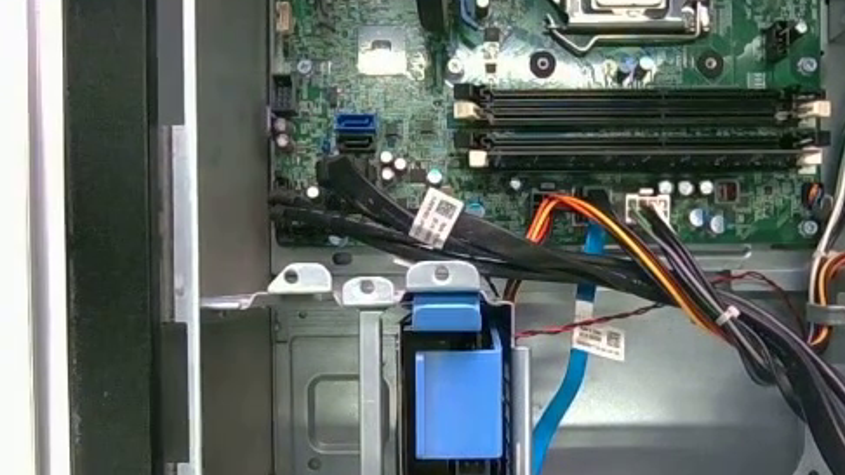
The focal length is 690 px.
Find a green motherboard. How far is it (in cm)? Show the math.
Pixel: (357, 53)
Edge pixels: (273, 54), (819, 54)
Size in the image = 819 - 273 = 546 px
Real size: about 24.5 cm
Distance from the camera = focal length * real size / size in the image = 690 * 24.5 / 546 = 31.0 cm
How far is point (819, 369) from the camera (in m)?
0.238
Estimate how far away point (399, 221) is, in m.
0.246
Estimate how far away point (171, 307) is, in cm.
15.6
